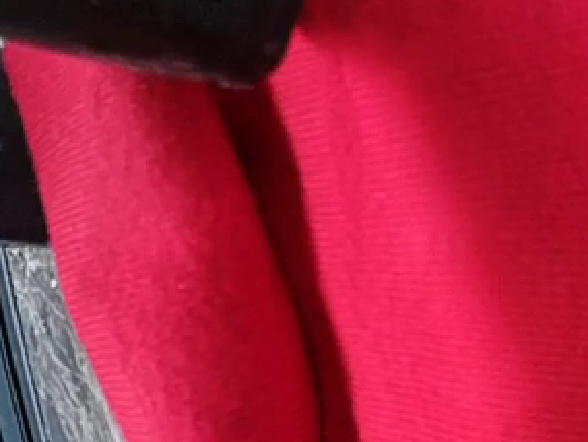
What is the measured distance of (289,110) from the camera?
7.4cm

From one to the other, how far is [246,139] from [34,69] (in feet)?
0.08

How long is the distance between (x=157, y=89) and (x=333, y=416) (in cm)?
3.9

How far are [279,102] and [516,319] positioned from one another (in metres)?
0.03

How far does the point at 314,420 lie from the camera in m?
0.07

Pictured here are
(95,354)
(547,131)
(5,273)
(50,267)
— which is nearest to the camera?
(547,131)

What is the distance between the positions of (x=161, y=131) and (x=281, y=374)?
2.8 cm

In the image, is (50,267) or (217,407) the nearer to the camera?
(217,407)

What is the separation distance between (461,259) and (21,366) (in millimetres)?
143

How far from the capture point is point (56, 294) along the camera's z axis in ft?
0.48

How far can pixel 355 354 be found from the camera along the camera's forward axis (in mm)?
71

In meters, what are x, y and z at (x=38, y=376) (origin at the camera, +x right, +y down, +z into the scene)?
(-0.062, 0.037, 0.161)

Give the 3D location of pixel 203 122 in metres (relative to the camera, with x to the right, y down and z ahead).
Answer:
(-0.009, -0.010, 0.073)

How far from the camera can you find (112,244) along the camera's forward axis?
0.234ft

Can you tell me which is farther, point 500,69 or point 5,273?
point 5,273

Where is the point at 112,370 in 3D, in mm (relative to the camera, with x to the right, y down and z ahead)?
(-19, 16, 73)

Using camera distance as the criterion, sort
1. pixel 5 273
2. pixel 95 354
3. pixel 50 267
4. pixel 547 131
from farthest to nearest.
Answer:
pixel 5 273, pixel 50 267, pixel 95 354, pixel 547 131

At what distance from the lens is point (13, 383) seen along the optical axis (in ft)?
0.59

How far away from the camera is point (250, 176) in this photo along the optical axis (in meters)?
0.08

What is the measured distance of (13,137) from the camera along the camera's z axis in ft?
0.29

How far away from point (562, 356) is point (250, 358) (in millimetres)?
31

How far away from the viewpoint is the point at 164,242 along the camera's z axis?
0.07 meters

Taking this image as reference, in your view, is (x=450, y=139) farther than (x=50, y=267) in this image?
No
